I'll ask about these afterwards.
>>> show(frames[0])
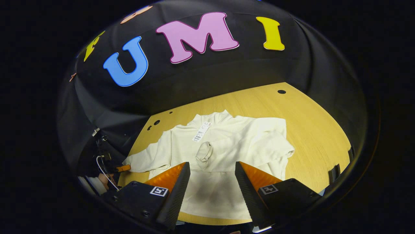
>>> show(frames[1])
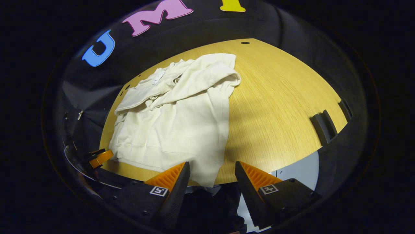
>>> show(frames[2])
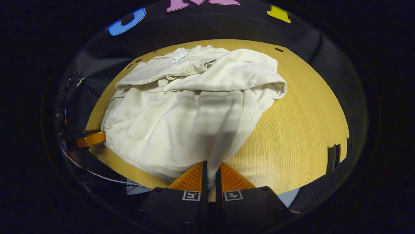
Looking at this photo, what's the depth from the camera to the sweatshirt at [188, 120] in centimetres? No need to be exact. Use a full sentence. The camera depth at the sweatshirt at [188, 120] is 17 cm.
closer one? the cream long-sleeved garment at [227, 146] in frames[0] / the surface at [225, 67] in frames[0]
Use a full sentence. In the comparison between the cream long-sleeved garment at [227, 146] in frames[0] and the surface at [225, 67] in frames[0], the closer to the camera is the cream long-sleeved garment at [227, 146] in frames[0].
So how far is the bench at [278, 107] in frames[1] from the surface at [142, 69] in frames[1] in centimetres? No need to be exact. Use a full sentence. From the bench at [278, 107] in frames[1] to the surface at [142, 69] in frames[1] it is 88 cm.
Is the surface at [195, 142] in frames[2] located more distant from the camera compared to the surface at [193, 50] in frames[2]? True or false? false
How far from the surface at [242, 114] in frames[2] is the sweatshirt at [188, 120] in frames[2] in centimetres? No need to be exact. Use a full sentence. distance from the sweatshirt at [188, 120] in frames[2] to the surface at [242, 114] in frames[2] is roughly 9 cm
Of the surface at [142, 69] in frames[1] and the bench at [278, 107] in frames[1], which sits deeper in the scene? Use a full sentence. Between the surface at [142, 69] in frames[1] and the bench at [278, 107] in frames[1], the object deeper in the scene is the surface at [142, 69] in frames[1].
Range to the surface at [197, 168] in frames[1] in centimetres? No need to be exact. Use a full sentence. Along the camera's viewing axis, the surface at [197, 168] in frames[1] is 16 cm out.
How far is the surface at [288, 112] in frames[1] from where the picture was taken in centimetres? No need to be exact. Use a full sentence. The range from the camera to the surface at [288, 112] in frames[1] is 17 cm.
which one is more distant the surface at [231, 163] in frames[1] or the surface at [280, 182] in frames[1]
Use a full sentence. Between the surface at [231, 163] in frames[1] and the surface at [280, 182] in frames[1], the one lying at greater depth is the surface at [231, 163] in frames[1].
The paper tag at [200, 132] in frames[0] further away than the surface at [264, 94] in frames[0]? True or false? false
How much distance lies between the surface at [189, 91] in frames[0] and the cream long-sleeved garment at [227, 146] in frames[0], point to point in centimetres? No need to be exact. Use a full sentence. The distance of the surface at [189, 91] in frames[0] from the cream long-sleeved garment at [227, 146] in frames[0] is about 46 cm.
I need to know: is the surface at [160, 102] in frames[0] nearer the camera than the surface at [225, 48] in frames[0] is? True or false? false
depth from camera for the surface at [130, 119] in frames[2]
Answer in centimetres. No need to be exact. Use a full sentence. From where the picture was taken, the surface at [130, 119] in frames[2] is about 19 cm away.
